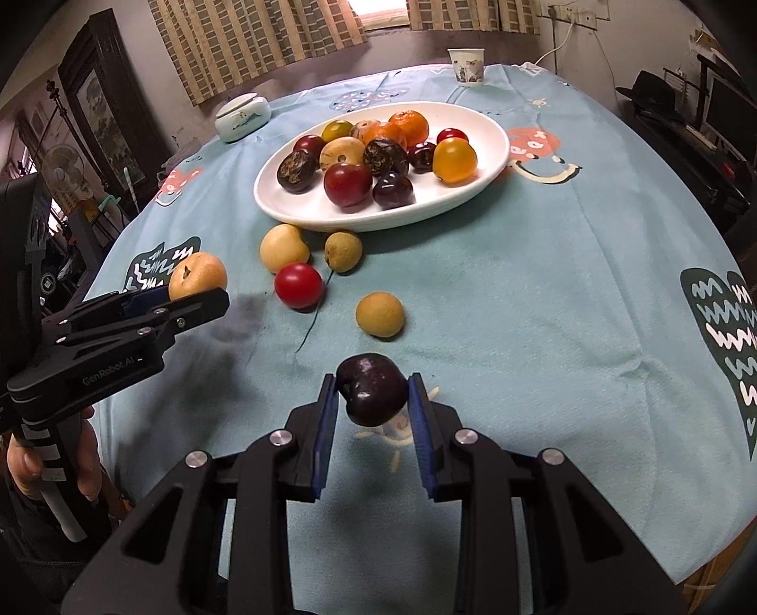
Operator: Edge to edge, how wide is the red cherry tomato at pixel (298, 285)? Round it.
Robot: 3 cm
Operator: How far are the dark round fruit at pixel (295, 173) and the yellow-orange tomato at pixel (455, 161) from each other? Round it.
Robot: 15 cm
